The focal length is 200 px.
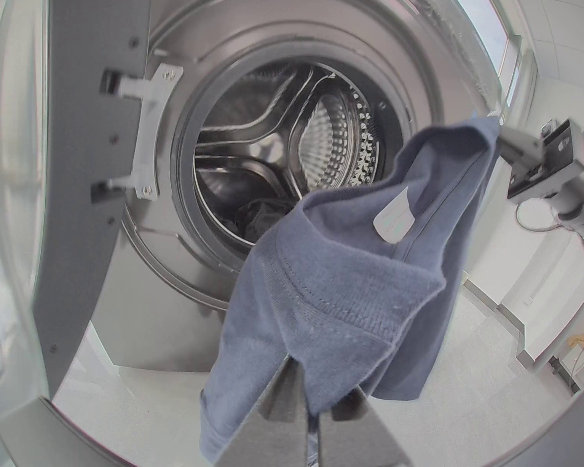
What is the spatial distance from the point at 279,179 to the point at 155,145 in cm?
36.3

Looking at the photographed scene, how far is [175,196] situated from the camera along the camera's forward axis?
0.193 meters

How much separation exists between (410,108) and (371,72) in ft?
0.273

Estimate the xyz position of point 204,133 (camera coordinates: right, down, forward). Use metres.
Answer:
(-0.203, -0.229, 0.413)

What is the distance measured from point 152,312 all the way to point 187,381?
0.226 m

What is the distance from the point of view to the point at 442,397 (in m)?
0.452

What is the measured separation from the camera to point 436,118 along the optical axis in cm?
22.9

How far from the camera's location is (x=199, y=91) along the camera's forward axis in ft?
0.495

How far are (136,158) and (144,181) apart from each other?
0.94 inches

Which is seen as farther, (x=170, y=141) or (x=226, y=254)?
(x=226, y=254)

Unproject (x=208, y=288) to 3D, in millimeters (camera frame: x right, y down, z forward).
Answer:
(-121, 78, 269)

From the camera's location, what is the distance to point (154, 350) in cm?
29.1

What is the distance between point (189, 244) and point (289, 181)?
1.144ft

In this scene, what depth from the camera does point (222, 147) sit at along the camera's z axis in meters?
0.434

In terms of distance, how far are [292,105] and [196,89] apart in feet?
1.093

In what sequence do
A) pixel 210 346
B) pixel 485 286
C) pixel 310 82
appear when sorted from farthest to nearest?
1. pixel 485 286
2. pixel 310 82
3. pixel 210 346

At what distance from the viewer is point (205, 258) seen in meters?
0.243

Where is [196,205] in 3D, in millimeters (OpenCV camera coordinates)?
(-105, -31, 207)

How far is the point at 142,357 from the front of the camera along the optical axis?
294 mm

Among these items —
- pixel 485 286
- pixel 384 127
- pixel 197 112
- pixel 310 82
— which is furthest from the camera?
pixel 485 286

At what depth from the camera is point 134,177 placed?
16.6 centimetres

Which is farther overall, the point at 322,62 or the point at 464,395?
the point at 464,395

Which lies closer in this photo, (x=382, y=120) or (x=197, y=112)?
(x=197, y=112)
